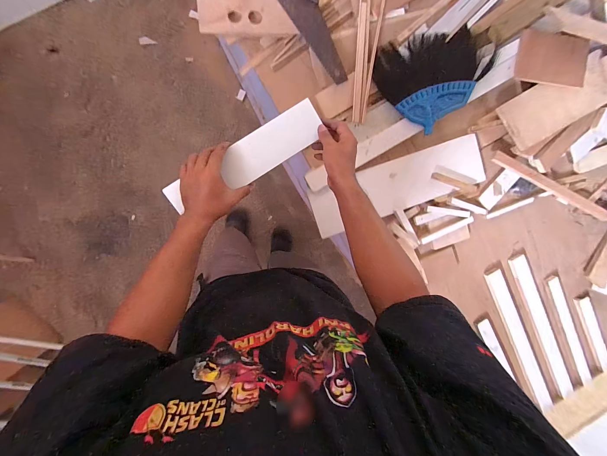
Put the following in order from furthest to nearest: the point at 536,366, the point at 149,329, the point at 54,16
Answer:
the point at 54,16 > the point at 536,366 > the point at 149,329

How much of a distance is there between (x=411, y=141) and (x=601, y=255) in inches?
30.03

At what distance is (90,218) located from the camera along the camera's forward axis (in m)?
1.344

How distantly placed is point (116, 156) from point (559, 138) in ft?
5.935

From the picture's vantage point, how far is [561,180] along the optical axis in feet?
2.723

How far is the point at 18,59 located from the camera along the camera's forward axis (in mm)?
1128

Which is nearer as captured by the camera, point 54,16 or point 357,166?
point 357,166

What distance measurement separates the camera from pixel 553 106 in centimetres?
73.1

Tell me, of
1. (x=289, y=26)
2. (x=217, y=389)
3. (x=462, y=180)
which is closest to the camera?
(x=217, y=389)

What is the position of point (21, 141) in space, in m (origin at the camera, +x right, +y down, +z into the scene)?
(-1.290, -0.397, 1.179)

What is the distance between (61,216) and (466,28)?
1.826 meters

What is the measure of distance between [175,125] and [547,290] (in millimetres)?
1727

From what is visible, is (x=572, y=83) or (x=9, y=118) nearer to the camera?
(x=572, y=83)

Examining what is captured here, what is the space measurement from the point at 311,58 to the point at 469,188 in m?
0.590

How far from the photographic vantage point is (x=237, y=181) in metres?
0.509

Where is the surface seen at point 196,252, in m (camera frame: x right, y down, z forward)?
(-0.186, 0.042, 0.450)

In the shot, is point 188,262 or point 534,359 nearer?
point 188,262

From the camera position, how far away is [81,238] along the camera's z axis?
1.335 meters

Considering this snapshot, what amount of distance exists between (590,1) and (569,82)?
0.271 meters

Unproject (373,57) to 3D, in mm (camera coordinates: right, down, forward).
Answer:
(184, -448, 679)

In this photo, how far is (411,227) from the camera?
0.760m

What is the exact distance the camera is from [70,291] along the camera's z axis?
1.331 metres

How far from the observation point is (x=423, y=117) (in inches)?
28.13
